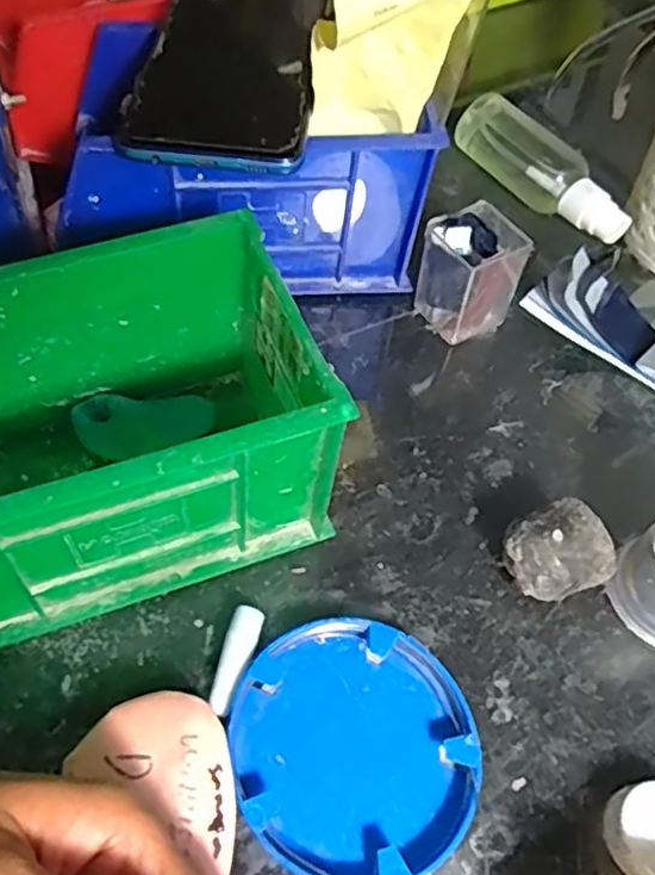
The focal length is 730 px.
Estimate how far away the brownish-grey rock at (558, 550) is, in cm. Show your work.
Edges: (511, 577), (605, 526)
Actual size ≈ 4.0 cm
Size in the image = √((605 - 511)² + (577 - 526)²) = 107 px
Depth = focal length · actual size / size in the image = 730 · 4.0 / 107 = 27.3 cm
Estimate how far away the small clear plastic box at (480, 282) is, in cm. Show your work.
Edges: (476, 202), (476, 337)
Actual size ≈ 6.2 cm
Size in the image = 337 - 202 = 135 px
Depth = focal length · actual size / size in the image = 730 · 6.2 / 135 = 33.5 cm
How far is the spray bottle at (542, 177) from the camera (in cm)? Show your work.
Edges: (463, 112), (625, 233)
Actual size ≈ 11.0 cm
Size in the image = √((625 - 463)² + (233 - 112)²) = 202 px
Depth = focal length · actual size / size in the image = 730 · 11.0 / 202 = 39.8 cm
